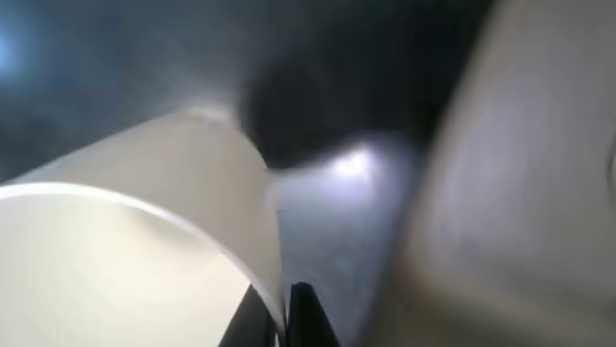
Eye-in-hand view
<question>distance from the cup at (91, 268) to pixel (337, 199), in mm?</question>
<answer>92 mm.</answer>
<question>Need depth of the cup at (91, 268) from the camera. [mm]</question>
<answer>124 mm.</answer>
<question>How far is pixel (256, 29) located from pixel (158, 74), in mm?</question>
<answer>45 mm.</answer>
<question>Could you estimate how far pixel (158, 74) is from the camera, in mm?</question>
<answer>159 mm.</answer>
<question>What's the depth to pixel (337, 199), in mm?</question>
<answer>169 mm.</answer>
<question>In this picture, how far from the camera is pixel (256, 29), in mm?</question>
<answer>144 mm.</answer>
<question>Estimate, in the real 3D scene, the distance from pixel (438, 101) to pixel (347, 95). [mm]</question>
<answer>31 mm.</answer>
